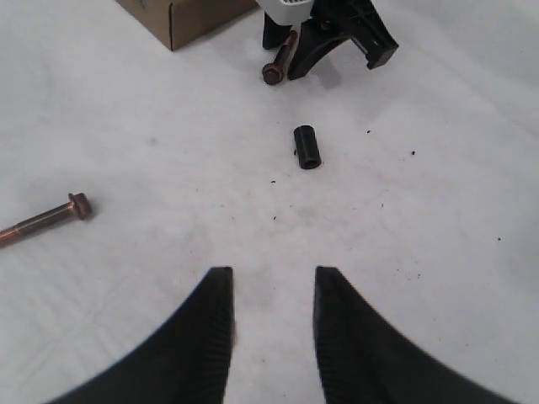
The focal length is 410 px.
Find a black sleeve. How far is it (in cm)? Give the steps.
Location: (307, 148)
Edge pixels: (301, 126), (311, 168)
Span in the image = √((311 − 301)² + (168 − 126)²) = 43 px
Physical span ≈ 3.6 cm
Depth = focal length × physical span ÷ span in the image = 410 × 3.6 ÷ 43 = 34.3 cm
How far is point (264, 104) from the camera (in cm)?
37.0
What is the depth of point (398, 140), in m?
0.379
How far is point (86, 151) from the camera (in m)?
0.317
